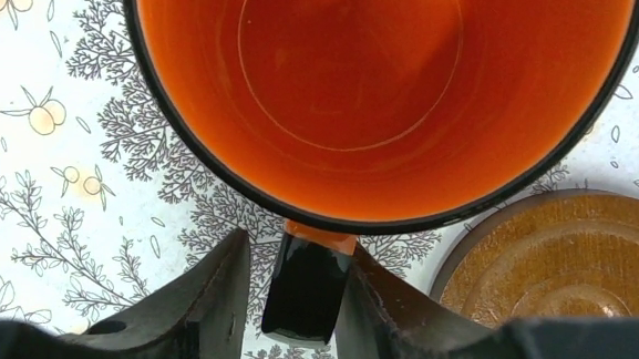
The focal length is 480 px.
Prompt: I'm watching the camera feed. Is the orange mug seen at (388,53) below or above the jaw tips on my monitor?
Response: Above.

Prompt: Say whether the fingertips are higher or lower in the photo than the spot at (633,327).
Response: Higher.

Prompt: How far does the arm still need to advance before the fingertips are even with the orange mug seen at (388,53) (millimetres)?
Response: 51 millimetres.

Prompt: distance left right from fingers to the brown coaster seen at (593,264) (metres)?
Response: 0.109 metres right.

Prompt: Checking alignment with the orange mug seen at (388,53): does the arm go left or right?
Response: Right.

